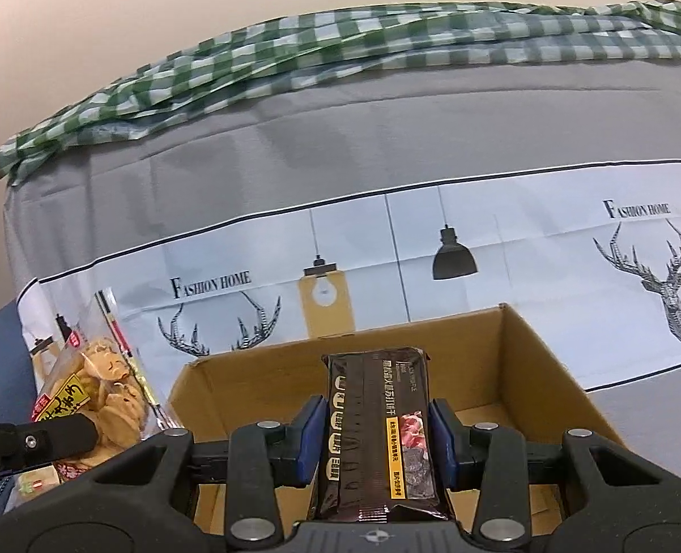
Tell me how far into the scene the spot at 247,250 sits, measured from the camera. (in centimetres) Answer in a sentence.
The photo places the spot at 247,250 at a depth of 54.3 cm.
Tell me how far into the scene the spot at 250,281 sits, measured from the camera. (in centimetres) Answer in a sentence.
The photo places the spot at 250,281 at a depth of 54.2 cm.
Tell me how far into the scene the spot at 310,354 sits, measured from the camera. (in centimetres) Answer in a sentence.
The photo places the spot at 310,354 at a depth of 34.2 cm.
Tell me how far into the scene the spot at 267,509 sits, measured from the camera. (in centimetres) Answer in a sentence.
The photo places the spot at 267,509 at a depth of 6.0 cm.
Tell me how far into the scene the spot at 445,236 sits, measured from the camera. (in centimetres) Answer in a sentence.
The photo places the spot at 445,236 at a depth of 52.3 cm.
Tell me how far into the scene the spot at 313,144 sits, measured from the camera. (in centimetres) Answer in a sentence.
The photo places the spot at 313,144 at a depth of 53.3 cm.
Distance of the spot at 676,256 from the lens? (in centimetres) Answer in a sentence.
The depth of the spot at 676,256 is 46.4 cm.
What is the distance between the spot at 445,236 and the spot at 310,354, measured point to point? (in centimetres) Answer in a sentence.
From the spot at 445,236 to the spot at 310,354 it is 26.5 cm.
